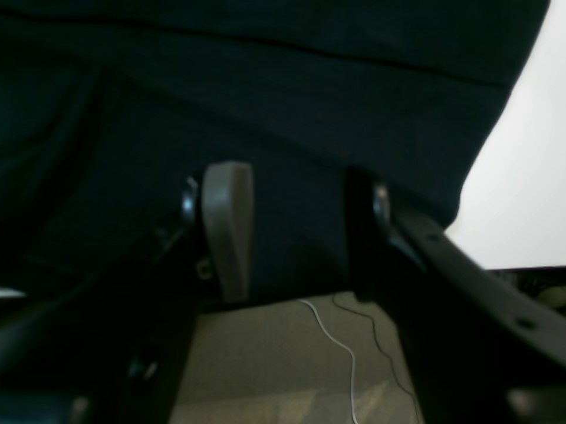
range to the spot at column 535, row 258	17.9 cm
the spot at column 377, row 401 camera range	95.9 cm
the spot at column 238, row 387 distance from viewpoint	88.9 cm
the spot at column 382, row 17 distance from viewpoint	16.2 cm
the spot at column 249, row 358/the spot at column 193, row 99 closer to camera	The spot at column 193, row 99
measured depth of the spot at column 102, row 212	14.4 cm
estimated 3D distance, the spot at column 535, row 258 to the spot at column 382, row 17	15.8 cm
